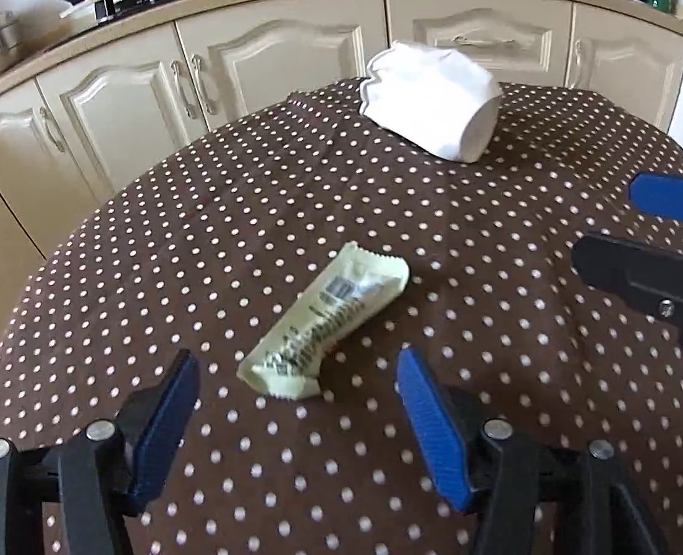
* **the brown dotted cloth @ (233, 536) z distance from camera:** 102 millimeters
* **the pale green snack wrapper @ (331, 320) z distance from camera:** 147 millimeters
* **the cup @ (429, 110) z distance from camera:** 206 millimeters
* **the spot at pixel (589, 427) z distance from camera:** 112 millimeters
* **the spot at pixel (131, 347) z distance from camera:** 155 millimeters
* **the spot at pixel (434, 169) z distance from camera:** 216 millimeters
